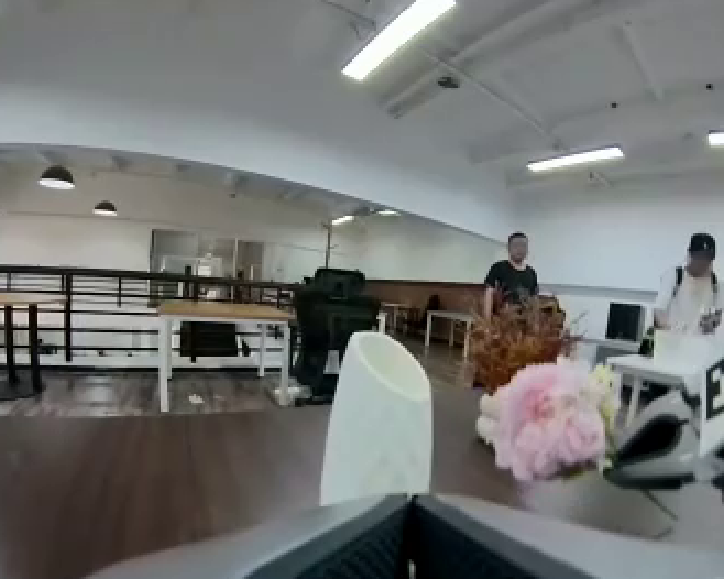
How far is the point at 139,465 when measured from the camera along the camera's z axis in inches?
13.83

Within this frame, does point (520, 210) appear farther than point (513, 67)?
Yes

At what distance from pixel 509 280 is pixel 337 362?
1.56m

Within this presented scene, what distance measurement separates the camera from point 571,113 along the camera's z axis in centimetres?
326.2

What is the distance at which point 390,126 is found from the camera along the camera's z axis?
4.08 metres

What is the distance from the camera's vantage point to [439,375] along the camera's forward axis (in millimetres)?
3959

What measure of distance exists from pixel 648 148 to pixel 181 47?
541.8cm

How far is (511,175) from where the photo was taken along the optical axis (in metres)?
5.07

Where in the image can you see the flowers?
(551, 421)

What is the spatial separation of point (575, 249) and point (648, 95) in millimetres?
2357

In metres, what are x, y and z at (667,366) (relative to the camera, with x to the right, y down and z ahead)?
(1.728, 0.401, 1.397)

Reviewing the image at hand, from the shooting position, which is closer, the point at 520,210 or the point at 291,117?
the point at 291,117

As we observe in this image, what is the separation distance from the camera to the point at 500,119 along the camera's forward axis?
3.81 metres

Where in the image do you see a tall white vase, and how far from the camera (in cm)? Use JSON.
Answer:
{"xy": [375, 421], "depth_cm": 17.7}

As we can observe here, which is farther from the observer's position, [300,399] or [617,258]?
[617,258]

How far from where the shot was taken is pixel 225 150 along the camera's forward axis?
3.21 metres

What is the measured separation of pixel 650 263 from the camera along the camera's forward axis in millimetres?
3396

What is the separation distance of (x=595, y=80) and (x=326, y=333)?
11.623 ft

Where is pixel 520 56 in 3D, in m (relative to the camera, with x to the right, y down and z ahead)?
(1.344, -2.133, 2.490)
